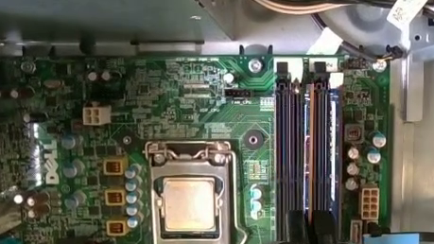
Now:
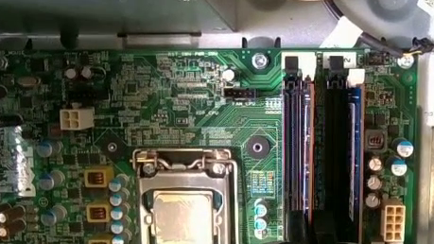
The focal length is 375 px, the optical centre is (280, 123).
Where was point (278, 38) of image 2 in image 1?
[270, 45]
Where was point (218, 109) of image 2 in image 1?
[219, 107]
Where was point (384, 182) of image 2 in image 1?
[361, 169]
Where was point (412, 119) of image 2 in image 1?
[386, 115]
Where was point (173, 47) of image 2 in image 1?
[180, 54]
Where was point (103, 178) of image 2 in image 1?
[120, 166]
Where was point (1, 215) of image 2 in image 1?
[30, 199]
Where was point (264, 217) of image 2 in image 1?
[259, 200]
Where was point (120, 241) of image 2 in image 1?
[134, 222]
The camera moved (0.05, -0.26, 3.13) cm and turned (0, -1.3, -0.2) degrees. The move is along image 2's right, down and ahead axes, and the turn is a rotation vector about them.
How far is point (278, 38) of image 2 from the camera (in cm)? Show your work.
In image 1: (270, 45)
Lens distortion: small
Without the rotation = (270, 45) rotated by (0, 1.3, 0.2) degrees = (279, 45)
Shift in y = 45 - 38 = 7 px, too small to triangulate
Depth ~ 19.3 cm
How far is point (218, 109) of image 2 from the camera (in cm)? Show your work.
In image 1: (219, 107)
Lens distortion: small
Without the rotation = (219, 107) rotated by (0, 1.3, 0.2) degrees = (228, 107)
Shift in x = 228 - 218 = 10 px
Pixels from centre = 228 - 280 = -52 px
Depth = (focal length * move right - pixels from centre * move ahead) / shift = (375 * 0.05 - (-52) * 3.13) / 10 = (18.75 - (-162.76)) / 10 = 181.51 / 10 = 18.2 cm
